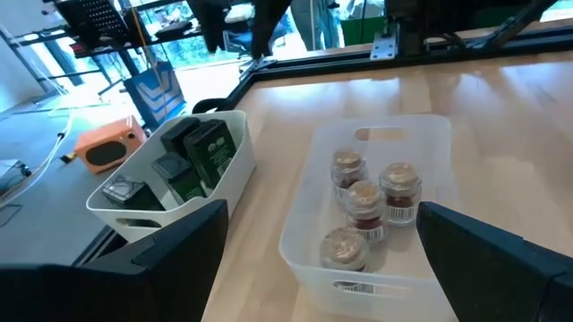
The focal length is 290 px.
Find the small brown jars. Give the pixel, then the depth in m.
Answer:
(367,201), 0.261 m

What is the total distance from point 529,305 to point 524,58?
64.1cm

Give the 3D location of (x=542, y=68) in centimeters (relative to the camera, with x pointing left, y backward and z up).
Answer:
(-42.8, -48.6, 16.3)

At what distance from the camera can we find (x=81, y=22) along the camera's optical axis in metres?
2.190

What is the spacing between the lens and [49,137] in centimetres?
347.2

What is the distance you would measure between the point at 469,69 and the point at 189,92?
3.055 meters

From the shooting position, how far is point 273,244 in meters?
0.325

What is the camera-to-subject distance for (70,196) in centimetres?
236.0

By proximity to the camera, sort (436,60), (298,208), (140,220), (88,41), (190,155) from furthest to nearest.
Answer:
(88,41) → (436,60) → (190,155) → (140,220) → (298,208)

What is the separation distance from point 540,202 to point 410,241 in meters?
0.138

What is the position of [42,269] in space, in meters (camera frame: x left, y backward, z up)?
(0.032, -0.037, -0.014)

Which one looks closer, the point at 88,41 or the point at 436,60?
the point at 436,60

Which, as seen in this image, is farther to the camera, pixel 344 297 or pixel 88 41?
pixel 88 41

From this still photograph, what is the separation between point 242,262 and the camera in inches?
12.45

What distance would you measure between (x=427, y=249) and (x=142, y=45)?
2.642 m

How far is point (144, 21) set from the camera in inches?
87.81

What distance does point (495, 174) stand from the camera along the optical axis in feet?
1.085

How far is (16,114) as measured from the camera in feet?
14.413

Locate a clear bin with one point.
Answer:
(421, 135)
